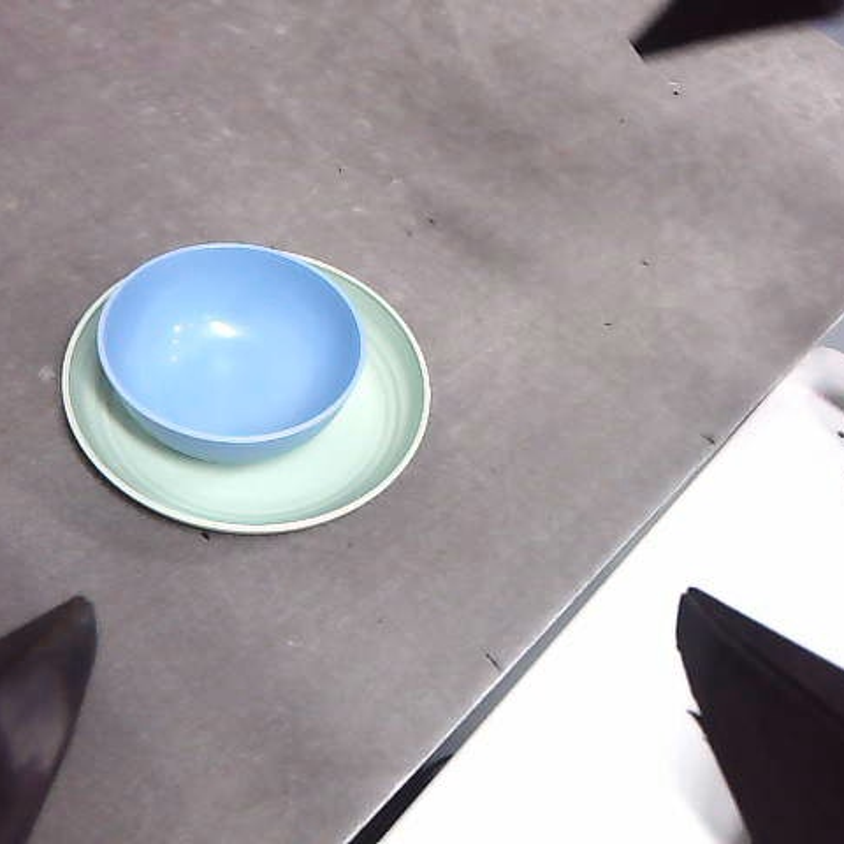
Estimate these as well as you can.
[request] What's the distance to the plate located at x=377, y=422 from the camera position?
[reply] 460 mm
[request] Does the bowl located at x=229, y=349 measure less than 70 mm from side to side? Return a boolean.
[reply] false
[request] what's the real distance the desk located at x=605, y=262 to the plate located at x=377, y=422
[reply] 249 mm
